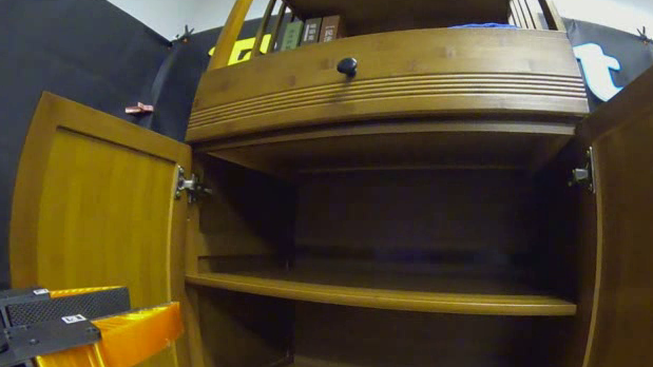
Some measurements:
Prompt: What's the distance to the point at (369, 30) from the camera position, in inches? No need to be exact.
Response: 23

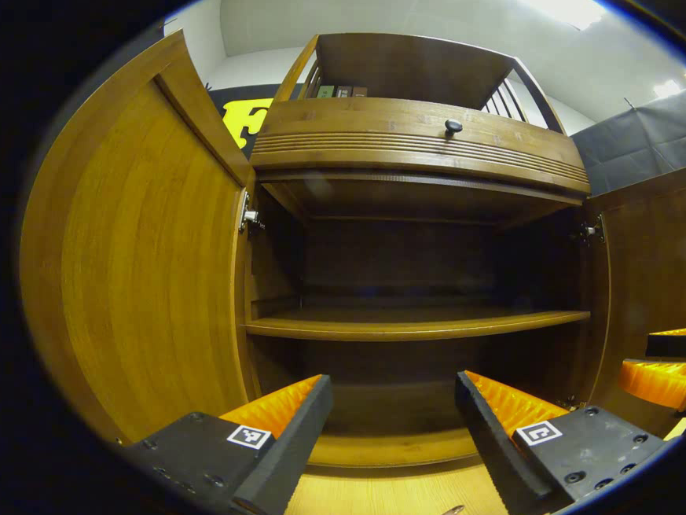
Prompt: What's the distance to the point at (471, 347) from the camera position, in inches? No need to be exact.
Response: 23

